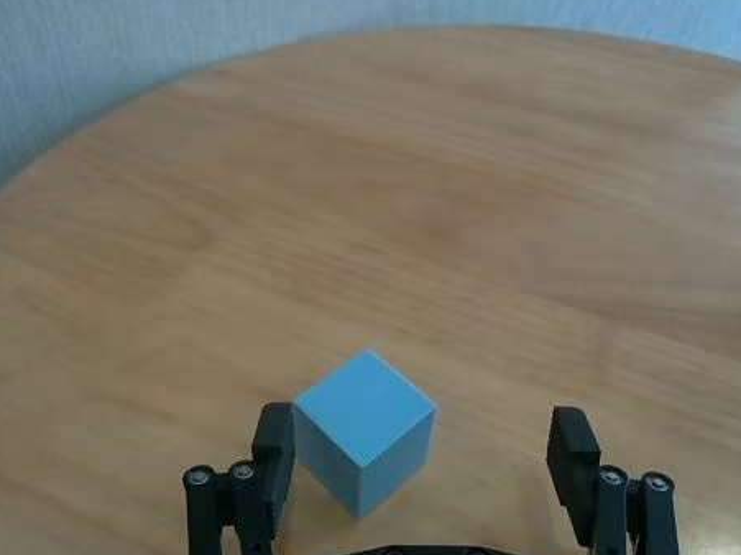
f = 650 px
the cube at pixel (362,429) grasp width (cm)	4.2
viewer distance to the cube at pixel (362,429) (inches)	7.1
